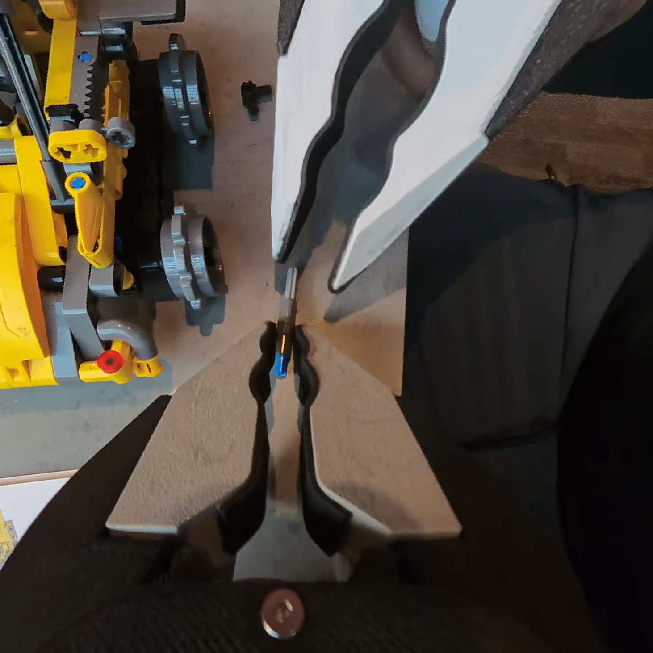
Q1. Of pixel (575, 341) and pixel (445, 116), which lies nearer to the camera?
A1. Pixel (445, 116)

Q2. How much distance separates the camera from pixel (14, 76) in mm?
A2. 95 mm

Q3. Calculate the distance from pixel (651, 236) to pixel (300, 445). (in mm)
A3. 299 mm

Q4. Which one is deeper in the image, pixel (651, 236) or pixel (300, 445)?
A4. Pixel (651, 236)

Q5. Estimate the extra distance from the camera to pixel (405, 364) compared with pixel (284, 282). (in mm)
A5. 128 mm

